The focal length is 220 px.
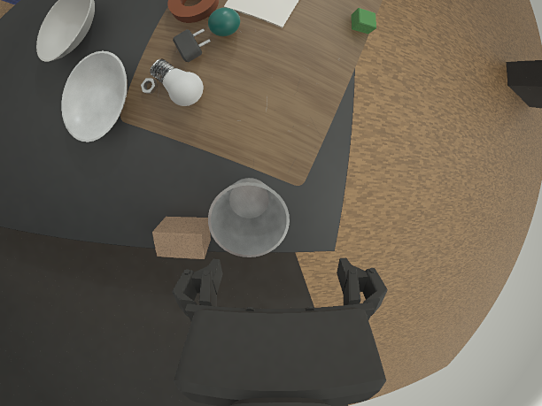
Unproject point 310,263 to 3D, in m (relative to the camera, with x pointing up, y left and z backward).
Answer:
(-0.406, -0.265, -1.432)

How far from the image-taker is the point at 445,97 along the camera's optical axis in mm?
1123

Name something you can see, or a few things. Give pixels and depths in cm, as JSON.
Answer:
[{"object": "nut", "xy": [146, 83], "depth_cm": 23.0}, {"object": "plug", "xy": [189, 44], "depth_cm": 20.7}, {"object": "bulb", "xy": [178, 82], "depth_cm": 20.5}, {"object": "box", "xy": [182, 237], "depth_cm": 25.2}, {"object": "block", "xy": [363, 20], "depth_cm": 20.3}, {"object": "bowl", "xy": [94, 95], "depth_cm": 22.3}]

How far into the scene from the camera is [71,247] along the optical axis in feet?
1.85

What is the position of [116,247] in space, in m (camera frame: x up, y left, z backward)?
(-0.152, 0.534, -0.622)

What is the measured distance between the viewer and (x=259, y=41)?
0.759 ft

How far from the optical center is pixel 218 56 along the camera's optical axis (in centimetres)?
23.4

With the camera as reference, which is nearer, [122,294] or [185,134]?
[185,134]

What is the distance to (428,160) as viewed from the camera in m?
1.27

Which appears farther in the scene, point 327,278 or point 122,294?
point 327,278

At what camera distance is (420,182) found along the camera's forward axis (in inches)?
51.83

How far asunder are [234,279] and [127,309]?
28.2 centimetres

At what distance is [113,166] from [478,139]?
2.30m

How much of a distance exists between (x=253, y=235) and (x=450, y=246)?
7.105 ft

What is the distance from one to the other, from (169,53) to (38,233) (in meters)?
0.45

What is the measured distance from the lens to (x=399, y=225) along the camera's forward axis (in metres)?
1.41

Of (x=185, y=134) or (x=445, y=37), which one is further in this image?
(x=445, y=37)

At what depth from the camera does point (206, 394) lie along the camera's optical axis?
68 mm
